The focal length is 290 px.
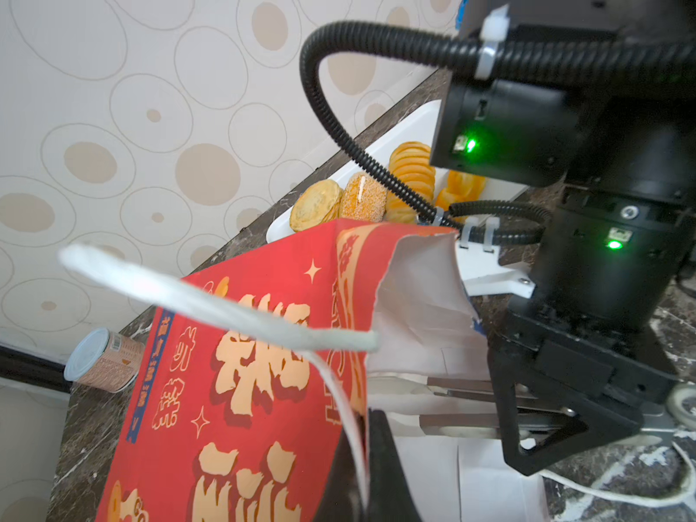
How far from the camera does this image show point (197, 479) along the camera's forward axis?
140 millimetres

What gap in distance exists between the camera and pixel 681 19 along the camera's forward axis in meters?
0.095

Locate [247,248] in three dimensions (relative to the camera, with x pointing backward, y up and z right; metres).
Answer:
(-0.533, 0.020, -0.177)

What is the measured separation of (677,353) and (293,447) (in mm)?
288

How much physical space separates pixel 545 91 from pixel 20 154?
60.8cm

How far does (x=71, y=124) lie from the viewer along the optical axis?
16.91 inches

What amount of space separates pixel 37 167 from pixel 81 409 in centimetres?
34.5

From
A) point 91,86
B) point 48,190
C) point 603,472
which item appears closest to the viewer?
point 603,472

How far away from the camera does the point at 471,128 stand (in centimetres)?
12.2

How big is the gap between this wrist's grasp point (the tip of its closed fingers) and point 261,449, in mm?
54

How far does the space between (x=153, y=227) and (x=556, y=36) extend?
1.997 ft

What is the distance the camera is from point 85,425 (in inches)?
18.10

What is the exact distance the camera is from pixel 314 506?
0.100m

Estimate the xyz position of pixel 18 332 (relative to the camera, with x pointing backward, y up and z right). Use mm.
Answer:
(-525, -114, -553)

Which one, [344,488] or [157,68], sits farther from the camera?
[157,68]

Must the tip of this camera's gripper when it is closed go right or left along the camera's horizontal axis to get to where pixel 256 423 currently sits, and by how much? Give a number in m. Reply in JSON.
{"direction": "left", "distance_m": 0.045}

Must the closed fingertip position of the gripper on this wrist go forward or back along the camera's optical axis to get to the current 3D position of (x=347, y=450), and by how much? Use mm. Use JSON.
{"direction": "back", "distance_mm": 18}

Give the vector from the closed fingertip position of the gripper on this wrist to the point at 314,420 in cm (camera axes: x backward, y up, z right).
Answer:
(-1.7, -0.5, -1.7)

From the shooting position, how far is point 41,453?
19.37 inches

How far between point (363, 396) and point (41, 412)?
723 millimetres

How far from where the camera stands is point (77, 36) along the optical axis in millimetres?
392

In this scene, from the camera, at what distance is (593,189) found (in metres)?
0.127

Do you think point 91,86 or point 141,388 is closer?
point 141,388

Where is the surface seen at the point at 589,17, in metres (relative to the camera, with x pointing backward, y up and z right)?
(-0.096, 0.079, 0.084)

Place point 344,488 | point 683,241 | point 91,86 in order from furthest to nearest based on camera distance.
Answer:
point 91,86, point 683,241, point 344,488

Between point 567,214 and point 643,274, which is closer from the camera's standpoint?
point 643,274

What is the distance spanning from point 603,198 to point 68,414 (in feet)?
2.355
